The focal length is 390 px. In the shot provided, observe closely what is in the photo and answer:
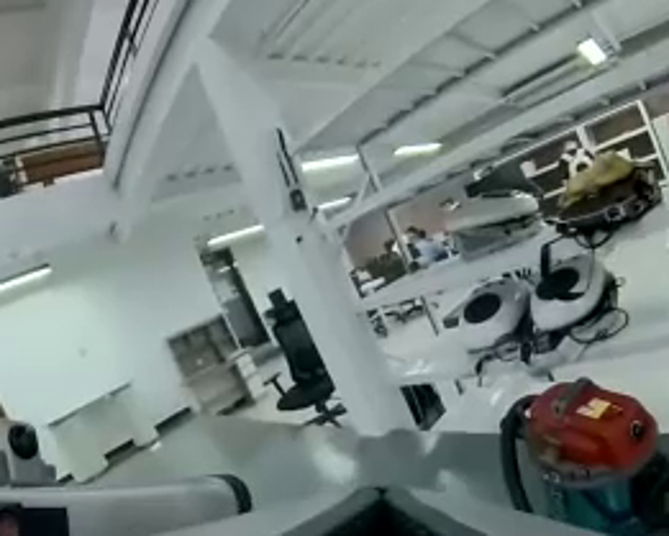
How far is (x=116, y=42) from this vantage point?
322.4cm

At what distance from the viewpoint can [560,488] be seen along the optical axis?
69.8 cm

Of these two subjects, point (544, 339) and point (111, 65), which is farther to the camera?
point (111, 65)

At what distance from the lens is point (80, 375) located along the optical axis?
3917 millimetres

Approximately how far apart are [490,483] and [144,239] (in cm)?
488.7

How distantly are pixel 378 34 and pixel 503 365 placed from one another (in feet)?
9.381

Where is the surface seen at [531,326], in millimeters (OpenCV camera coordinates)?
(793, 234, 1421)

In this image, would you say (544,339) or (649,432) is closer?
(649,432)

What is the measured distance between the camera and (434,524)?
0.258 feet

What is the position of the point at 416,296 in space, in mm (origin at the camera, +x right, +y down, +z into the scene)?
(350, 120, 1624)

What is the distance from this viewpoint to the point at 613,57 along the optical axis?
3.697 m

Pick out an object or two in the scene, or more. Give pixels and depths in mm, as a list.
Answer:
- vacuum cleaner (606, 457): 631 mm

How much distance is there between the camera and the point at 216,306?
520.4 centimetres

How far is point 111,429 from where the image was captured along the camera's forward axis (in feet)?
12.735

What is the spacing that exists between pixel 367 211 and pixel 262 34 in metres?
1.755

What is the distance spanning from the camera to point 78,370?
3922 millimetres

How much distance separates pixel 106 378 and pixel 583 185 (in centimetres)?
479.0

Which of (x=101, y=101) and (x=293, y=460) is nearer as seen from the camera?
(x=293, y=460)
